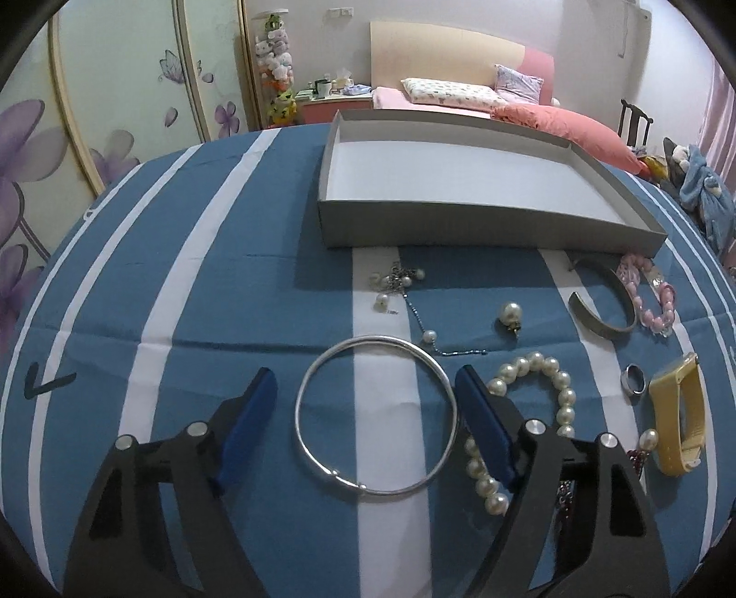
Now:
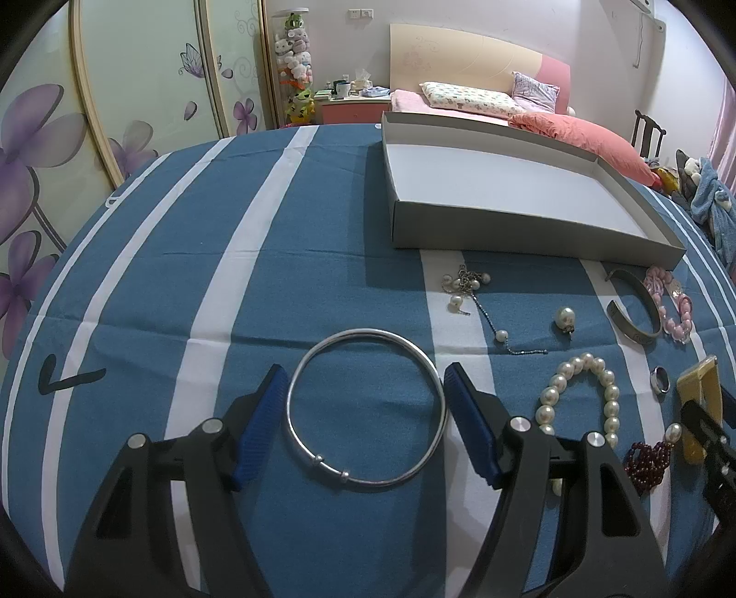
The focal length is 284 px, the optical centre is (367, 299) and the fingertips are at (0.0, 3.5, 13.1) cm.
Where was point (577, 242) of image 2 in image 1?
[536, 231]
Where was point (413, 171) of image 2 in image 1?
[362, 168]
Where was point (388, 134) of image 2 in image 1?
[343, 132]
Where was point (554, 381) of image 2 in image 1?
[492, 385]
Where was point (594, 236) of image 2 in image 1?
[556, 224]
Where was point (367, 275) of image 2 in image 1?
[295, 278]
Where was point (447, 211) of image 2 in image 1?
[379, 206]
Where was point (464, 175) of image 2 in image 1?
[418, 169]
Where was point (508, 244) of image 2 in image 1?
[450, 237]
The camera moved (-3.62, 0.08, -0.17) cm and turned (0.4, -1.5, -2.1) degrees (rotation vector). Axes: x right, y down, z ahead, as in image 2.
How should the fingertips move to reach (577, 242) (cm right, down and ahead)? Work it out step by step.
Match in image 1: (536, 231)
Lens distortion: too large to triangulate
Depth ≈ 15.7 cm
Right of the camera ≈ 14.9 cm
Down from the camera ≈ -4.0 cm
Offset = (right, down, depth) − fingertips = (14.9, -4.0, 15.7) − (0.0, 3.5, 13.1) = (14.9, -7.5, 2.6) cm
Is that point where the fingertips would close? no
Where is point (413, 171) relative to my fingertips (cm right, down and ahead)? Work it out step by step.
Match in image 1: (362, 168)
Lens distortion: too large to triangulate
Depth ≈ 24.0 cm
Right of the camera ≈ 4.2 cm
Down from the camera ≈ -11.8 cm
Offset = (right, down, depth) − fingertips = (4.2, -11.8, 24.0) − (0.0, 3.5, 13.1) = (4.2, -15.3, 10.9) cm
Is that point where the fingertips would close? no
